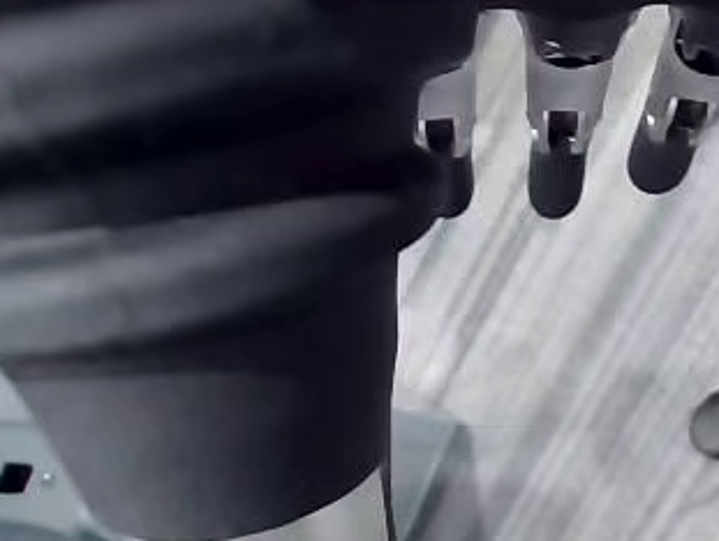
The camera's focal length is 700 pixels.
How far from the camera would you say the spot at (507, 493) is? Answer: 0.638 metres.
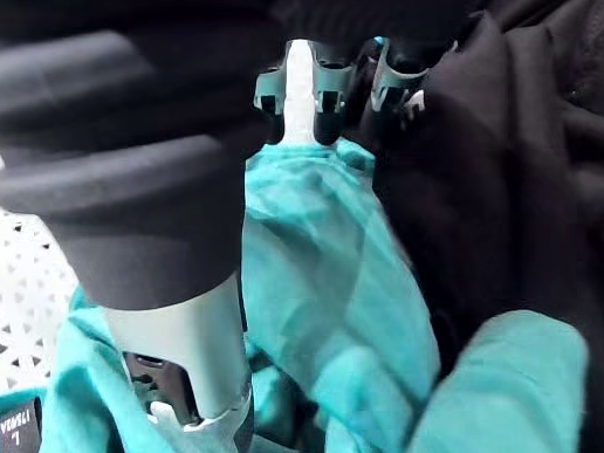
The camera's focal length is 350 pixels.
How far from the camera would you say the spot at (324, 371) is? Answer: 0.111 metres.
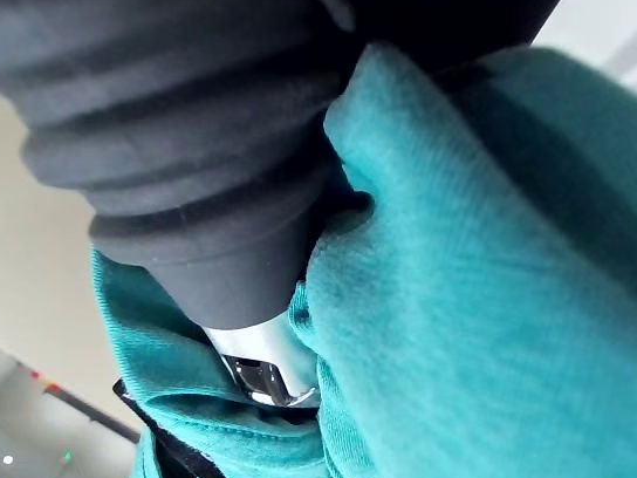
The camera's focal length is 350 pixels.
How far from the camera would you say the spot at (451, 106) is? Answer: 0.053 metres.
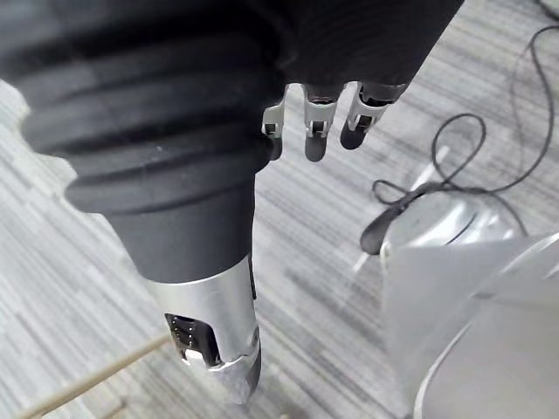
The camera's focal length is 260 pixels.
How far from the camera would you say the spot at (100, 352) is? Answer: 0.832 metres.
